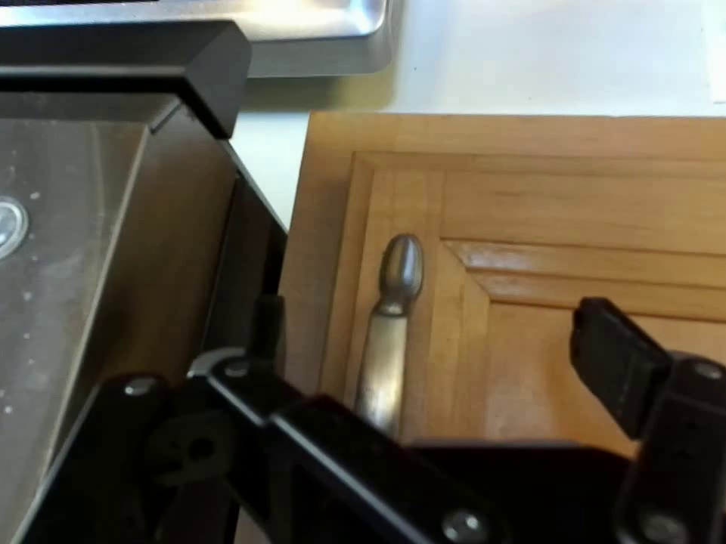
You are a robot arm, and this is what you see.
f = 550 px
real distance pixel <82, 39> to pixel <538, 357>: 18.7cm
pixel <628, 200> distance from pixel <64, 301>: 17.9cm
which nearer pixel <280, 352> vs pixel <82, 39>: Pixel <280, 352>
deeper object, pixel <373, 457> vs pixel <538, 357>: Pixel <538, 357>
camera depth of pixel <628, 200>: 19.8cm
